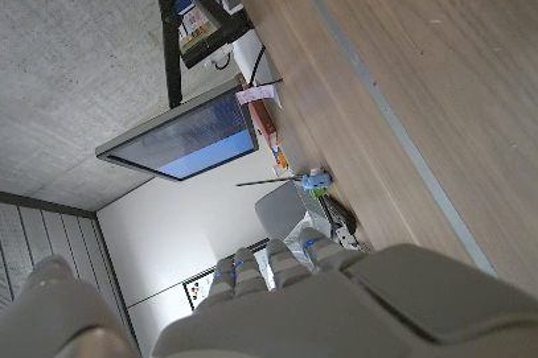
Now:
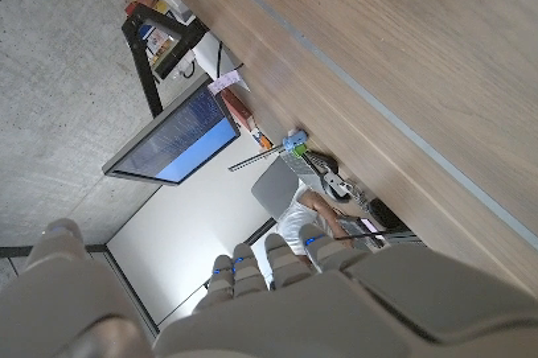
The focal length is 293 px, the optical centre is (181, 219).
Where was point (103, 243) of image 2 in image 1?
[93, 211]
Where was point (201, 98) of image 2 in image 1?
[226, 104]
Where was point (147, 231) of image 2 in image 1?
[140, 213]
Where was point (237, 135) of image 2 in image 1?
[255, 148]
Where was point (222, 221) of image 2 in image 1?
[218, 226]
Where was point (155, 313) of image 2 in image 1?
[128, 295]
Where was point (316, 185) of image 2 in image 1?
[324, 229]
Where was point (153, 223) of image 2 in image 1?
[148, 206]
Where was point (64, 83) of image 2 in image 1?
[83, 36]
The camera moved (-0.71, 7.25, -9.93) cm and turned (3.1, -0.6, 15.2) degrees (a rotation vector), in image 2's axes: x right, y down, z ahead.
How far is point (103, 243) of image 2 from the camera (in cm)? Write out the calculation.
In image 1: (93, 211)
Lens distortion: small
With the camera's turn undone = (93, 211) rotated by (-3.1, 0.6, -15.2) degrees = (99, 250)
Disparity in y = 250 - 243 = 7 px, too small to triangulate
Estimated depth ≈ 287.9 cm
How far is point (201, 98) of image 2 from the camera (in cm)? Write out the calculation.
In image 1: (226, 104)
Lens distortion: small, but non-square pixels can throw off triangulation
Estimated depth ≈ 79.0 cm
